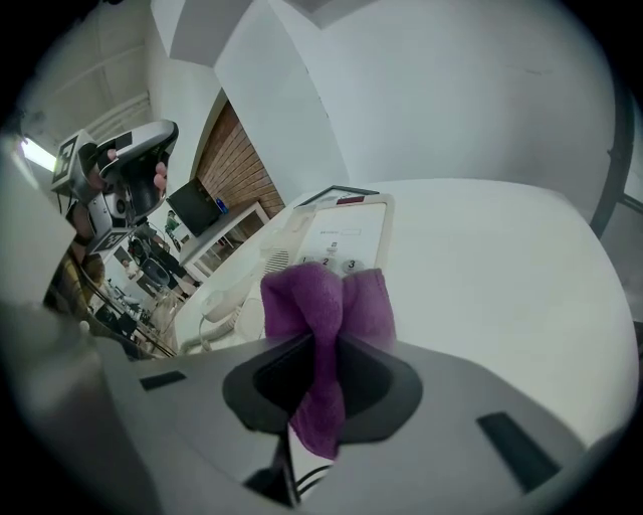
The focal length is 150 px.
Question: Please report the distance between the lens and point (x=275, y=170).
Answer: 0.61 m

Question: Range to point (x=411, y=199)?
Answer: 0.28 m

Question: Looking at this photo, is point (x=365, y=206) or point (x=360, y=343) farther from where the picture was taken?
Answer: point (x=365, y=206)

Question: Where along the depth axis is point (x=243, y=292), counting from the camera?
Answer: 0.23 m

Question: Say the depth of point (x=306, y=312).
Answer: 0.10 m

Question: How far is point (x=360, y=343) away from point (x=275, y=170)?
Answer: 0.72 m

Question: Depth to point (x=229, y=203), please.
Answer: 1.75 m

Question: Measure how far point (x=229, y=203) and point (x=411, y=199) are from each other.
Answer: 2.12 m

